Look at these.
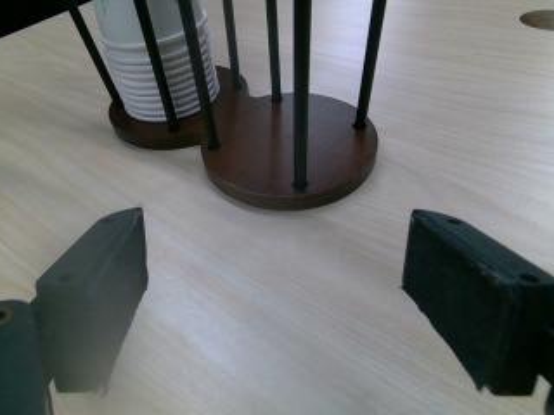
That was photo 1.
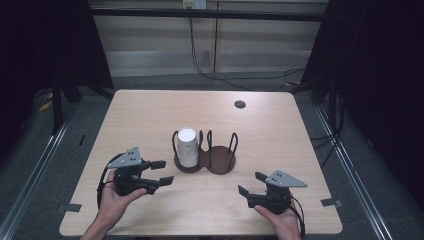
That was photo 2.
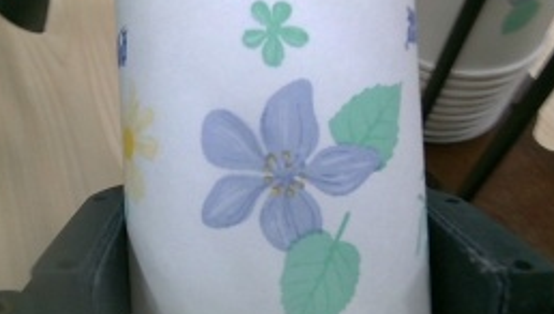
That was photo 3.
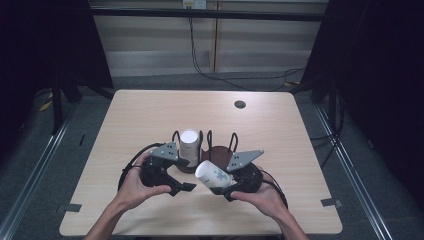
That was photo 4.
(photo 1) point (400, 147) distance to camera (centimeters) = 24
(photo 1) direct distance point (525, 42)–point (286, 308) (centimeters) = 31
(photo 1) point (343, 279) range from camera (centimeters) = 17
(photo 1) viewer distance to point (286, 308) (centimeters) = 16
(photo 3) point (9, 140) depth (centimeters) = 23
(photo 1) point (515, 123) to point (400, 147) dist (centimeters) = 7
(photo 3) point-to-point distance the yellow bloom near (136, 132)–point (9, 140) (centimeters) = 21
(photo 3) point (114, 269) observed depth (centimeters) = 7
